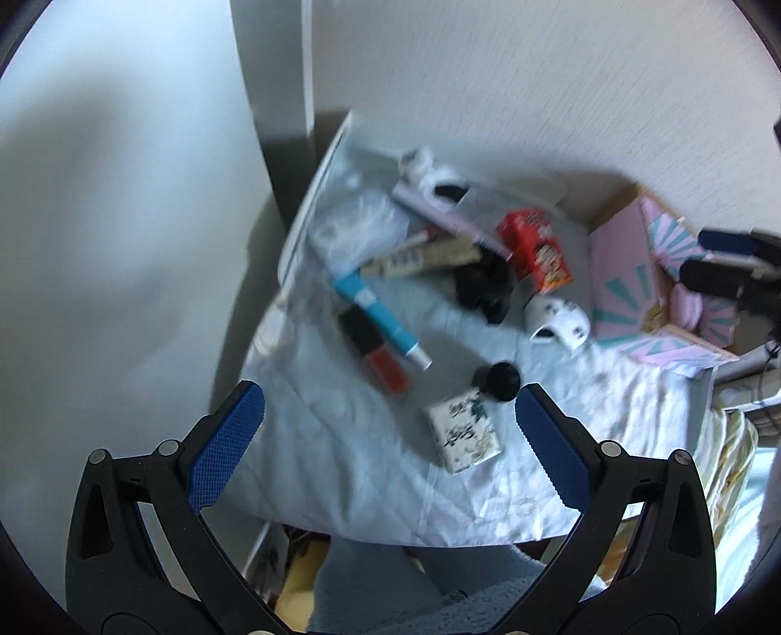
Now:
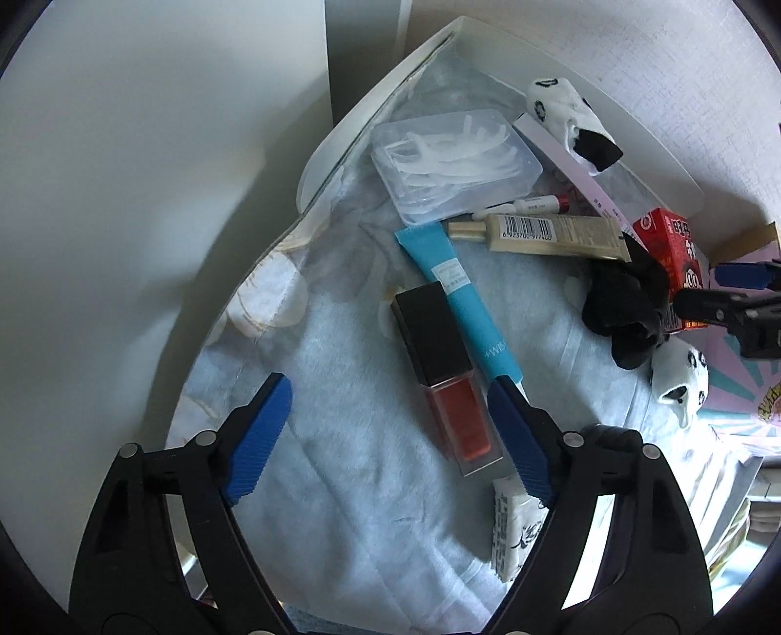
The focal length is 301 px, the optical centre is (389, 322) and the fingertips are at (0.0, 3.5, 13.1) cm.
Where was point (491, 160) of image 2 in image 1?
[379, 224]
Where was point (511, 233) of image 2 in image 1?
[394, 266]
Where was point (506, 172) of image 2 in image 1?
[389, 228]
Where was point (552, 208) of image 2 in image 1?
[423, 241]
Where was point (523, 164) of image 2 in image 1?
[398, 220]
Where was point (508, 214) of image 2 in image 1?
[392, 255]
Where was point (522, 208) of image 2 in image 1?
[402, 247]
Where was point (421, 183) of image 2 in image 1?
[339, 250]
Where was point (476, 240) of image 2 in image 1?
[376, 275]
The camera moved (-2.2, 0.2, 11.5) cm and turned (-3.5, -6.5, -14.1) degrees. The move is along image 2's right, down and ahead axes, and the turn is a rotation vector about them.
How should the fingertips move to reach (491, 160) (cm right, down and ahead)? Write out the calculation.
Match in image 1: (379, 224)
Lens distortion: too large to triangulate
Depth ≈ 16.1 cm
Right of the camera ≈ 6.4 cm
Down from the camera ≈ -10.1 cm
Offset = (right, down, depth) − fingertips = (6.4, -10.1, 16.1) − (0.0, 3.5, 13.1) = (6.4, -13.6, 3.0) cm
Between the fingers? no
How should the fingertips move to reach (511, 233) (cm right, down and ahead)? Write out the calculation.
Match in image 1: (394, 266)
Lens distortion: too large to triangulate
Depth ≈ 14.9 cm
Right of the camera ≈ 6.6 cm
Down from the camera ≈ -4.8 cm
Offset = (right, down, depth) − fingertips = (6.6, -4.8, 14.9) − (0.0, 3.5, 13.1) = (6.6, -8.3, 1.8) cm
Between the fingers? no
